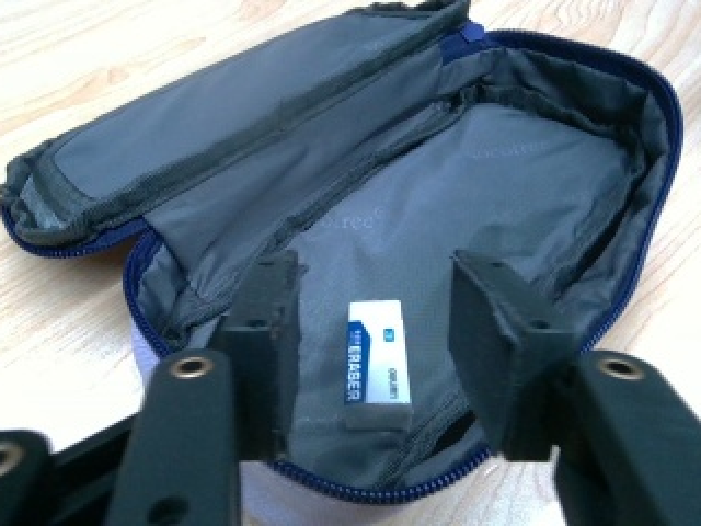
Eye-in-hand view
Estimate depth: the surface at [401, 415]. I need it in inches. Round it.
5
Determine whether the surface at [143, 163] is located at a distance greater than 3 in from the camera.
yes
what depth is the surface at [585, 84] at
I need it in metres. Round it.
0.22
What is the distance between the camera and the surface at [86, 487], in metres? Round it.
0.06
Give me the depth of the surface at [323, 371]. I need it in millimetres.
157
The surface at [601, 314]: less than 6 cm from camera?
no
